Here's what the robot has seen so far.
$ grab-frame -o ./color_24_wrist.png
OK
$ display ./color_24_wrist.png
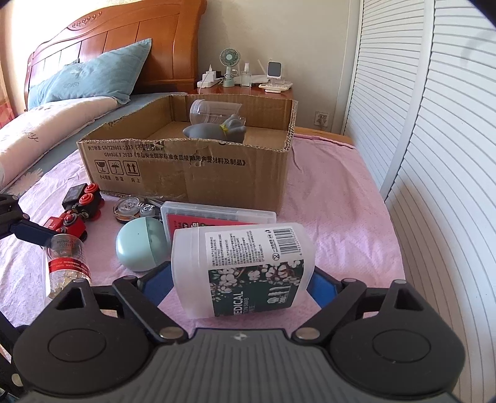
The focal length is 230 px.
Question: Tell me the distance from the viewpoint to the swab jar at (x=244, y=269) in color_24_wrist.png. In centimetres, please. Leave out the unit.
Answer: 12.1

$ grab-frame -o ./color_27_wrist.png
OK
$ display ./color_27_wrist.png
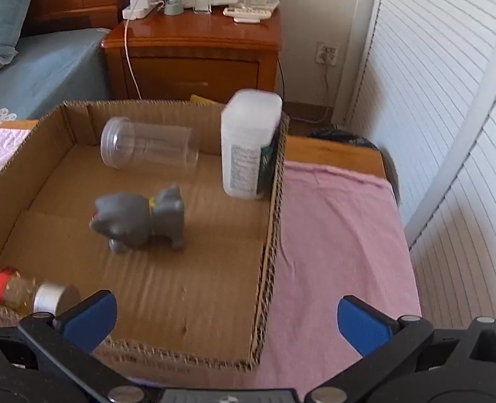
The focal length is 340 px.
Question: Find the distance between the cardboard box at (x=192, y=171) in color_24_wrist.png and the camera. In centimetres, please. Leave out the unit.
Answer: 21.8

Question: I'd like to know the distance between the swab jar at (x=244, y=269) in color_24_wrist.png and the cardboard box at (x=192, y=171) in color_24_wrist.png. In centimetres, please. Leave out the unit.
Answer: 12.9

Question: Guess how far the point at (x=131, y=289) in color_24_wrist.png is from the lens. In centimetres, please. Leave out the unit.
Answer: 8.0

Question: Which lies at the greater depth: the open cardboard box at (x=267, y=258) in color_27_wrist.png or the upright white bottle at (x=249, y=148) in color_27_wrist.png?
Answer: upright white bottle

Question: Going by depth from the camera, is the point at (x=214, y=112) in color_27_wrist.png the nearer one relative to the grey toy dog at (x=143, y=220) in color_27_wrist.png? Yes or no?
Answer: No

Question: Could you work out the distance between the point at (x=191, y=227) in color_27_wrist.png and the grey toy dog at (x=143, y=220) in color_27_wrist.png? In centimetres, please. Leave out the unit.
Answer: 5.8

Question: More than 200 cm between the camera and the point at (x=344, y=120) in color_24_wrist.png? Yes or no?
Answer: No

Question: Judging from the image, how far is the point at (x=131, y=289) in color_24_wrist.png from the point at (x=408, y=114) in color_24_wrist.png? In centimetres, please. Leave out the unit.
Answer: 65.6

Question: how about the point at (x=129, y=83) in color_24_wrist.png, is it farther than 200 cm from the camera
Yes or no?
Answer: No

